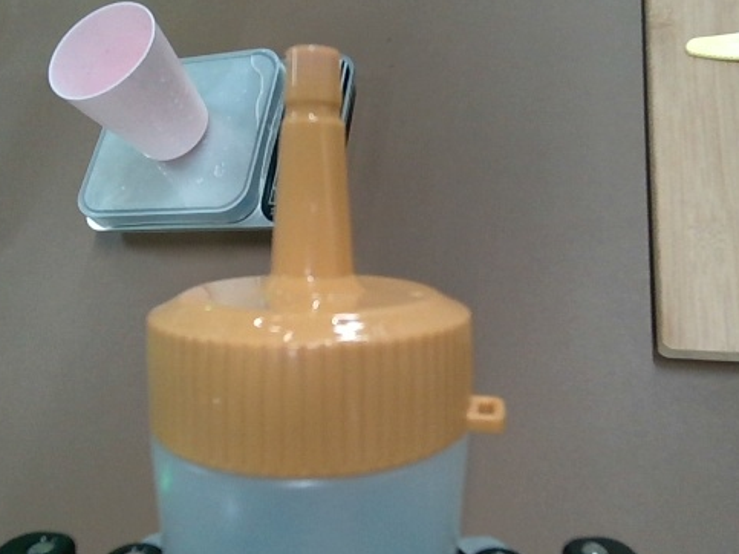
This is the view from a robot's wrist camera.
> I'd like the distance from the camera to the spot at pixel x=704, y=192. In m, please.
0.331 m
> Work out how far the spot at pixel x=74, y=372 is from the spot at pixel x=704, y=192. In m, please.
0.432 m
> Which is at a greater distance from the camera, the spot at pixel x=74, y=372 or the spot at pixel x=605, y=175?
the spot at pixel x=74, y=372
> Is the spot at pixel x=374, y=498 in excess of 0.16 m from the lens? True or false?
false
